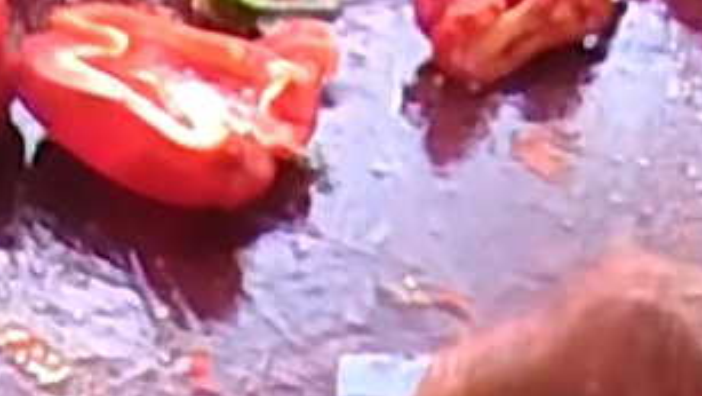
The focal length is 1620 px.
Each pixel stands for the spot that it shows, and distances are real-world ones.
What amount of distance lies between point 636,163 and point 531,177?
4.5 centimetres

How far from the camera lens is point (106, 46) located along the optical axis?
66.4cm

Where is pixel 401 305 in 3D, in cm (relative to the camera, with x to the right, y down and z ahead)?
(1.9, 4.0, 61.9)

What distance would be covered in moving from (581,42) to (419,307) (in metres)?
0.170

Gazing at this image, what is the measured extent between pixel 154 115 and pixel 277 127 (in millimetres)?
55

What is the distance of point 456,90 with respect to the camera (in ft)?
2.313

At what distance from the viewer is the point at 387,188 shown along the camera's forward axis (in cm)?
66.1

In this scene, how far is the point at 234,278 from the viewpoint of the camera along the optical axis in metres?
0.627

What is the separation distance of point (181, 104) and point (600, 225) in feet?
0.560

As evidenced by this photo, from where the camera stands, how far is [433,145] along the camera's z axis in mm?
689

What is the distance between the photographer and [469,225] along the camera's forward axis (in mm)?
645

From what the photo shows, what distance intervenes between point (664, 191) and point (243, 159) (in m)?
0.169

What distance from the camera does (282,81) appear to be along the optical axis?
2.144 feet

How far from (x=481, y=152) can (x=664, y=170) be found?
0.242 ft

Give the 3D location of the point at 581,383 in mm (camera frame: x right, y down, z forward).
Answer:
(48, 39, 351)

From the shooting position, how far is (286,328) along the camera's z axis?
60.9 centimetres

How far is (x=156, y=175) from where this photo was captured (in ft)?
2.088

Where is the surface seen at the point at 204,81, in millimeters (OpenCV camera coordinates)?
(-60, -48, 662)
